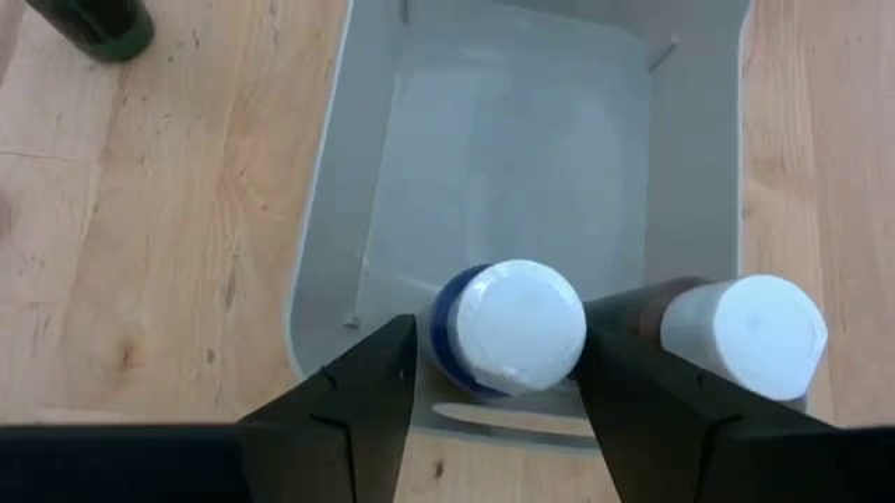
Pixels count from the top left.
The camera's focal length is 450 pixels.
Operator: Where would the brown bottle @ [727, 336] land, bottom or top, once the image is given a quarter-turn clockwise?
Robot: bottom
Operator: To drop the brown bottle @ [727, 336] out of the shot soonest, which way should the camera pan, right or left?
Robot: left
